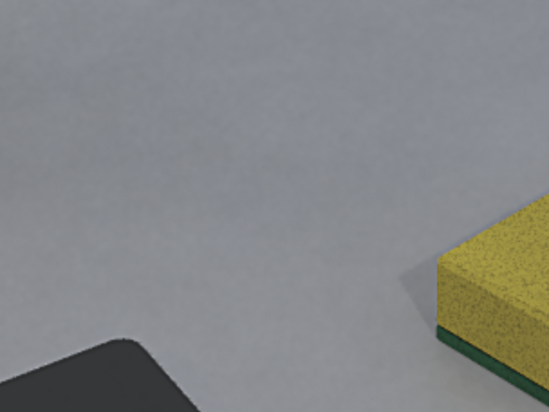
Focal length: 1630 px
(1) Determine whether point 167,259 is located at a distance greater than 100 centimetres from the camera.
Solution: no
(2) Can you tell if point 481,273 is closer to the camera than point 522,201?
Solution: yes
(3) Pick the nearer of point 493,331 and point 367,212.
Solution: point 493,331
